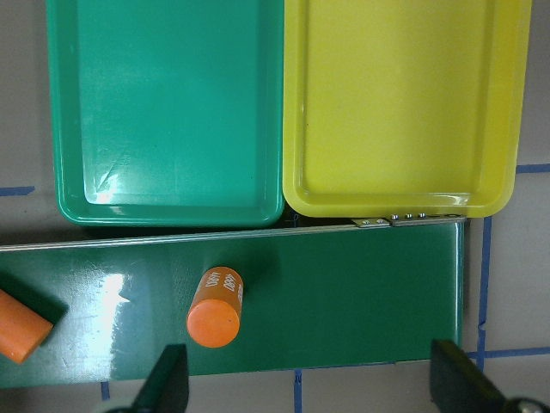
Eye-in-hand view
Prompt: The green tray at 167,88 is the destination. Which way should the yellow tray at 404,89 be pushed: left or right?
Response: left

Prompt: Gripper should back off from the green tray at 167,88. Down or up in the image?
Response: down

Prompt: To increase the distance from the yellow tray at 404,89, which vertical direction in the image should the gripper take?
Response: down

